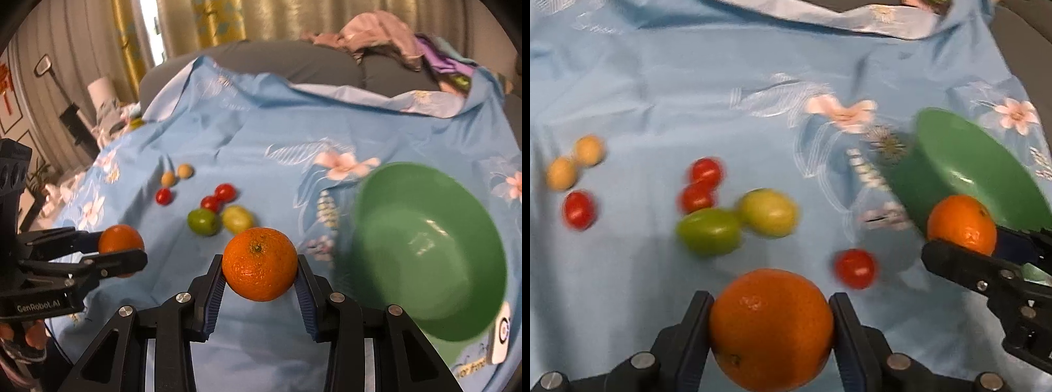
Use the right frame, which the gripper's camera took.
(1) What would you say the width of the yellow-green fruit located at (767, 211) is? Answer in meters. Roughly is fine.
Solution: 0.05 m
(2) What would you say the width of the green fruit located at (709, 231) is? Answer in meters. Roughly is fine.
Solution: 0.05 m
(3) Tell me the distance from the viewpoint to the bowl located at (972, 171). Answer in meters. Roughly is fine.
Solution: 0.35 m
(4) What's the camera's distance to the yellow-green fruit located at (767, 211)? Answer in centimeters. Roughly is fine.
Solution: 23 cm
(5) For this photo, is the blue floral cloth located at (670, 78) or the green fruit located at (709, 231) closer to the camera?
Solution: The green fruit
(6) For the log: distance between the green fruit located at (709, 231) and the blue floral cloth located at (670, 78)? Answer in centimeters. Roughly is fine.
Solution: 22 cm
